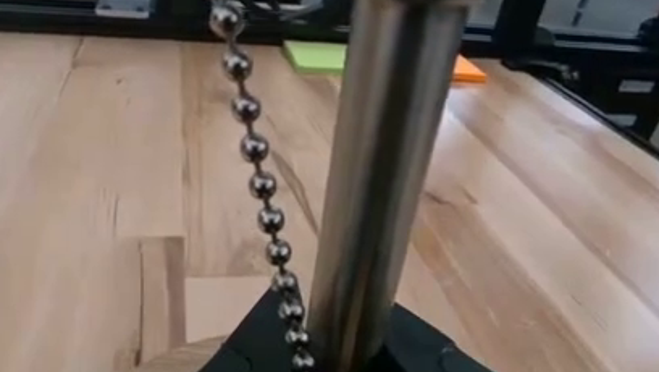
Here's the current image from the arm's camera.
Operator: The slim metal lamp post @ [383, 193] — depth? Use centimetres. A rough figure will do. Just the number.
Robot: 6
Operator: The point at [144, 93] — depth? Use centimetres. A rough figure will do. Just the number.
Robot: 37
Operator: The point at [412, 322] — depth? Use centimetres. A rough figure will do. Just the number.
Robot: 8
Operator: The point at [364, 291] — depth? Use centimetres. A rough figure will do. Just the number.
Robot: 7
Operator: The point at [26, 115] — depth? Use centimetres. A rough figure will do. Just the number.
Robot: 31
Operator: The point at [230, 136] — depth? Use centimetres. A rough figure will do. Just the number.
Robot: 34
